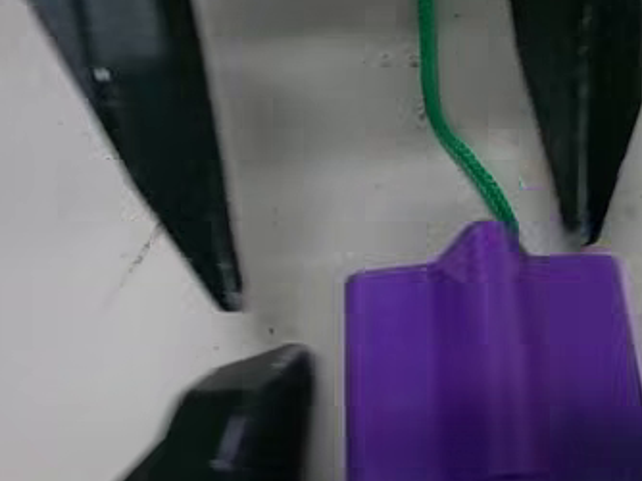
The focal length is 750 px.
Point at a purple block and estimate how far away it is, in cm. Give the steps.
Location: (493, 381)
Endpoints: (347, 387), (633, 363)
Apparent span = √((633 − 347)² + (387 − 363)²) = 287 px
Real span ≈ 3.4 cm
Depth = focal length × real span ÷ apparent span = 750 × 3.4 ÷ 287 = 8.9 cm
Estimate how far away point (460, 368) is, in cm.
8.6
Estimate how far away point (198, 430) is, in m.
0.080
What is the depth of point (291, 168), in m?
0.117
